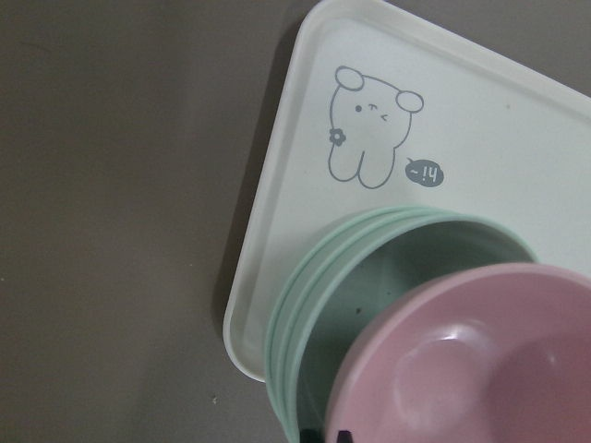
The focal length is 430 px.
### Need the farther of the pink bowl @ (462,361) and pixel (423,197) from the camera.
Pixel (423,197).

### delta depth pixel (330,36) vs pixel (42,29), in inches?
1.6 inches.

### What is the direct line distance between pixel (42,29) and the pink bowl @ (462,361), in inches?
10.1 inches.

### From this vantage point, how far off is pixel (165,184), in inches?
8.8 inches.

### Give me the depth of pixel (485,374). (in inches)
8.5 inches.

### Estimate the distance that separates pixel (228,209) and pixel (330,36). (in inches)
4.4 inches.

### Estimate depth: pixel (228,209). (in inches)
9.3 inches.

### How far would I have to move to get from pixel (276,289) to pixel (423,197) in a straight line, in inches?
4.3 inches.

